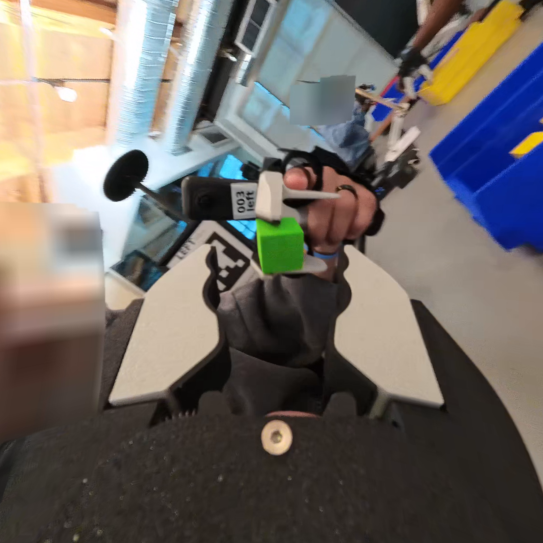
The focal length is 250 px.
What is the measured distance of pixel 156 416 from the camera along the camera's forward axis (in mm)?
59

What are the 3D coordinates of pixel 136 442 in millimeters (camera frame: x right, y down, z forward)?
(-26, 33, 50)

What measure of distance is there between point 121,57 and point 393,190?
3.046 metres

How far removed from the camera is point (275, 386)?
1.269 ft

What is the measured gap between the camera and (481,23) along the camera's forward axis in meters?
0.800

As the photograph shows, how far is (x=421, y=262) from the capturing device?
1.307 ft

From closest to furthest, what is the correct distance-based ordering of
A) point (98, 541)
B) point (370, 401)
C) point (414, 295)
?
point (98, 541) < point (370, 401) < point (414, 295)

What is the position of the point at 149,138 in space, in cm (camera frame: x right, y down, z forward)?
(-178.7, -196.8, 370.1)

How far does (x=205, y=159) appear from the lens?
13.566 ft

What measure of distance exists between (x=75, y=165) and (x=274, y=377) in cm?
368.8

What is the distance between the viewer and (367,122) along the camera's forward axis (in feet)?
6.251

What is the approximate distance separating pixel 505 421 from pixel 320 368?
41.7 centimetres

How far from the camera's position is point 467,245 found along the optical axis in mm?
333

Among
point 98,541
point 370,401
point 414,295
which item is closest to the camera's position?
point 98,541

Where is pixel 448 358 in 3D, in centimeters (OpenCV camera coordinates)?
(4.9, 2.4, 6.8)

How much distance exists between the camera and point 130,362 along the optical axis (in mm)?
69

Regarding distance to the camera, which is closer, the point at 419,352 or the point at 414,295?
the point at 419,352

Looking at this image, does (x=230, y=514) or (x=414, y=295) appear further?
(x=414, y=295)

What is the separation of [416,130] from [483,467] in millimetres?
1331

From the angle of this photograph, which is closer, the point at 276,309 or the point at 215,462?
the point at 215,462

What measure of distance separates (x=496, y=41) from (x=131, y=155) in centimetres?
184.5

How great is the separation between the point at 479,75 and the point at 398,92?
142.7 centimetres

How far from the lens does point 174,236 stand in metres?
4.636
